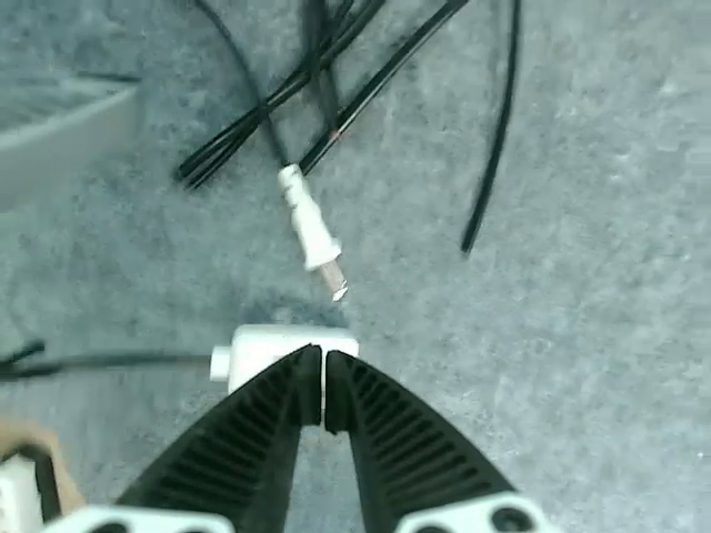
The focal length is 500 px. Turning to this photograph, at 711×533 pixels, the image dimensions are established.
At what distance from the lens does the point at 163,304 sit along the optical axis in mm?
216

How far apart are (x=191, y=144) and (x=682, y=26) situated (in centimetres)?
20.2

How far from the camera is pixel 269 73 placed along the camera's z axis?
0.666 feet

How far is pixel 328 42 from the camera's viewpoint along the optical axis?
0.196 m

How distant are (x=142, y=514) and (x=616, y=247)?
196 mm

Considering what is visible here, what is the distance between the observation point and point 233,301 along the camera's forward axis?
0.215 m

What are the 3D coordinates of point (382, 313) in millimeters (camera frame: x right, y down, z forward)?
(6, 20, 214)

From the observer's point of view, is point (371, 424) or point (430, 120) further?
point (430, 120)

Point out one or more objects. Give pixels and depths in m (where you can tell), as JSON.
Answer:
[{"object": "plug", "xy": [312, 238], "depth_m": 0.210}, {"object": "socket", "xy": [283, 350]}]

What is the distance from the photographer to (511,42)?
7.83 inches

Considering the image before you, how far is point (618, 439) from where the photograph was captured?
218 mm

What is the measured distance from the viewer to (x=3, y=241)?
0.704 feet

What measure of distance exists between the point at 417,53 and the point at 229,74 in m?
0.076

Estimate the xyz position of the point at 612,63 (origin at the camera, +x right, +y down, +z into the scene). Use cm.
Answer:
(9.7, -8.1, 19.9)

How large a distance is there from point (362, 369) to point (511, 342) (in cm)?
11.6

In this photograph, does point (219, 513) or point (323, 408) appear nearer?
point (219, 513)

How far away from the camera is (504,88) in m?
0.201

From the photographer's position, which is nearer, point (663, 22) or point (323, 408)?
point (323, 408)
